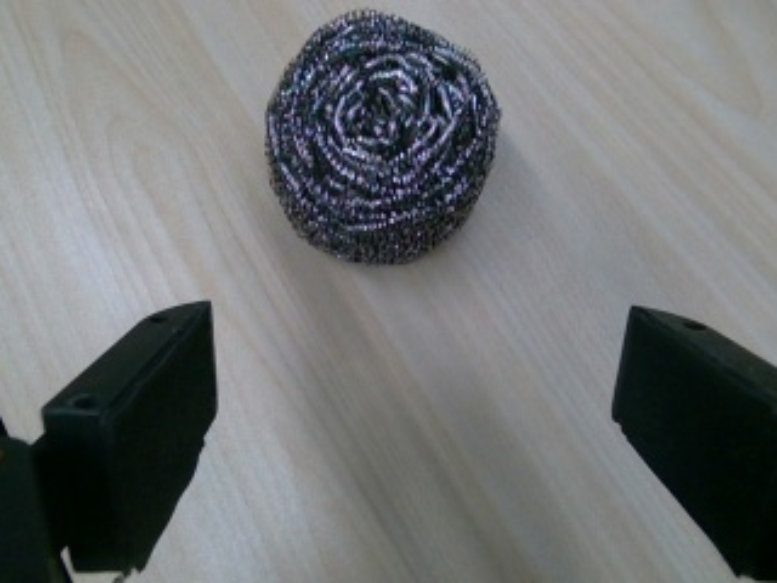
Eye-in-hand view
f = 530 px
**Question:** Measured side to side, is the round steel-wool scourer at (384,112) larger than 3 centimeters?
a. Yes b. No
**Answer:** a

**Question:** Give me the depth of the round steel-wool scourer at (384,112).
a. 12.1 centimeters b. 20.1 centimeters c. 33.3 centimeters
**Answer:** a

